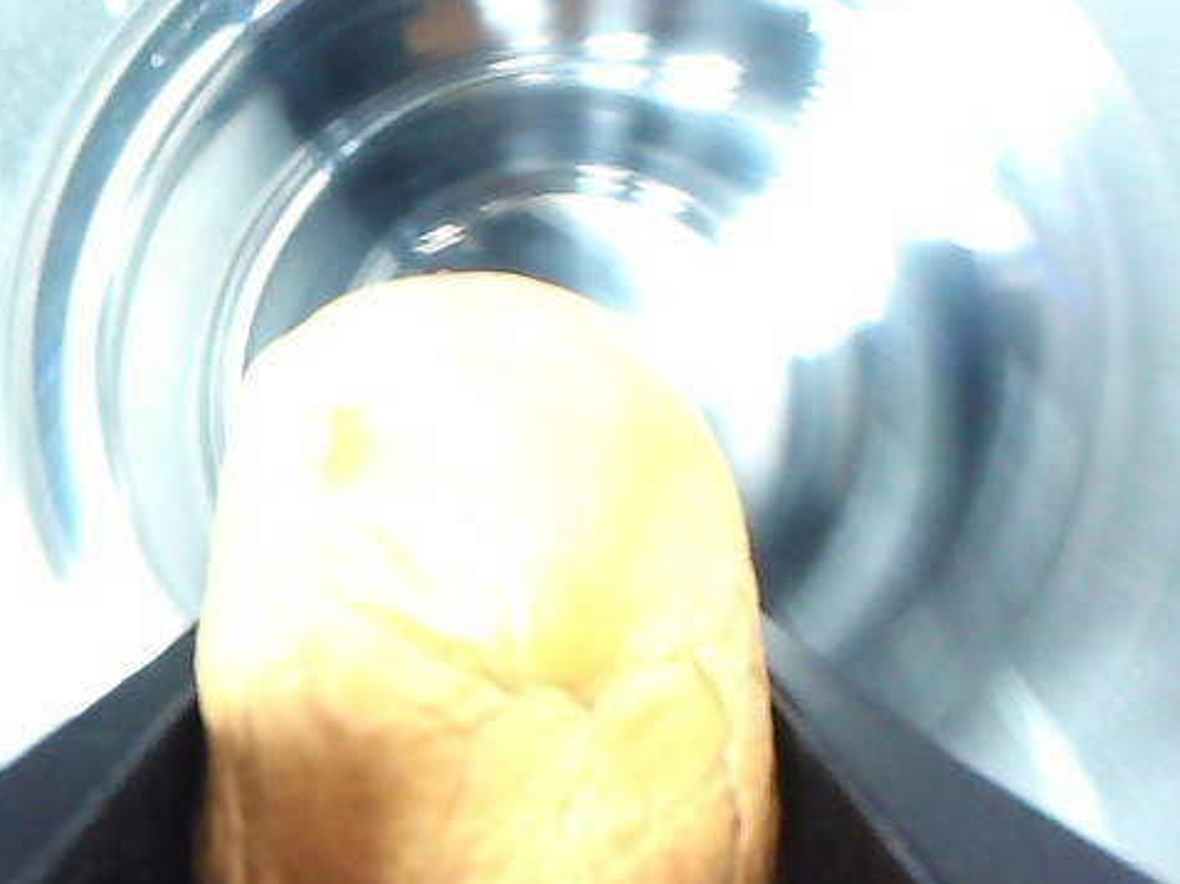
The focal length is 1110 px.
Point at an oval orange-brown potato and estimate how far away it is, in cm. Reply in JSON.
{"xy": [487, 687], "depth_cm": 8.0}
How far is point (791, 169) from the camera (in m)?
0.293
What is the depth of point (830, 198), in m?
0.288
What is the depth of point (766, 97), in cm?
28.7
